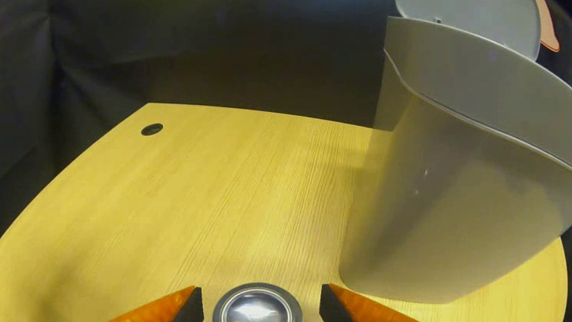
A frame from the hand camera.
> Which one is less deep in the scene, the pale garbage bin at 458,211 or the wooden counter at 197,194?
The pale garbage bin.
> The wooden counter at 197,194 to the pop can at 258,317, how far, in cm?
27.1 cm.
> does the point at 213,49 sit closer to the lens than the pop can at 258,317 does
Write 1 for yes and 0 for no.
0
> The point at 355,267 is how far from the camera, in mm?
214 mm.
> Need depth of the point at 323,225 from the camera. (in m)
0.310 m.
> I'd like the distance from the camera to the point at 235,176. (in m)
0.391 m.
